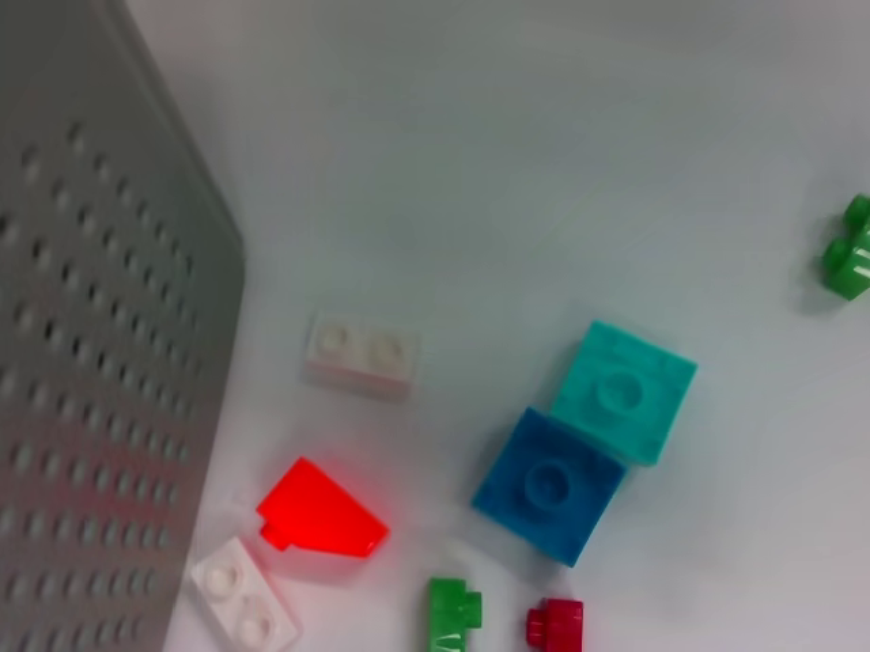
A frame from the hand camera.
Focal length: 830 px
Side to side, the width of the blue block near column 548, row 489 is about 0.031 m.
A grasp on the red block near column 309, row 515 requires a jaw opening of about 0.019 m.
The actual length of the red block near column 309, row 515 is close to 0.028 m.
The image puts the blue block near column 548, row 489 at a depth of 0.228 m.
